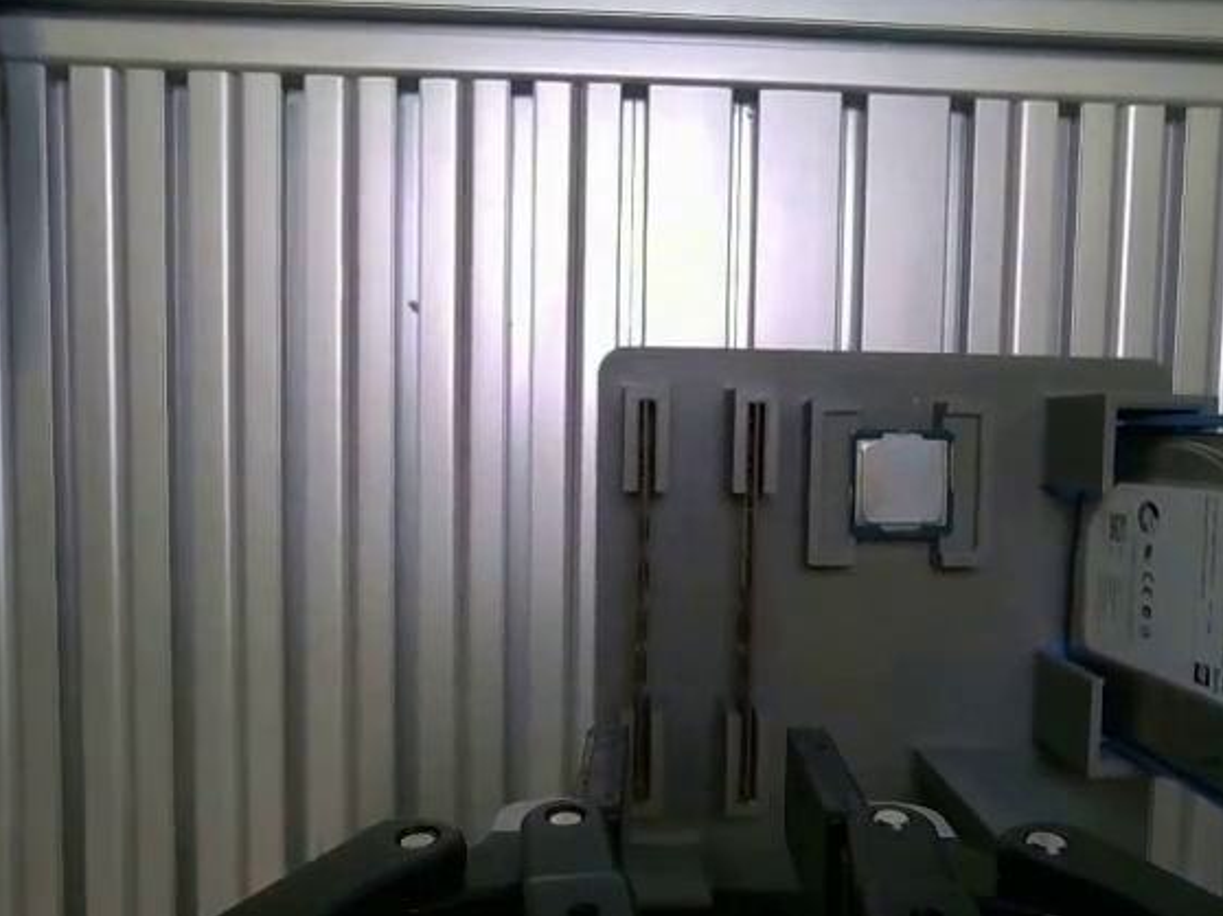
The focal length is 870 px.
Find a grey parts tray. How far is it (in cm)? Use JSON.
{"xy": [893, 645], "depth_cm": 31.1}
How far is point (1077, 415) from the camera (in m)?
0.29
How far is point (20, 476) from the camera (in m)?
0.30
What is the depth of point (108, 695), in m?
0.31
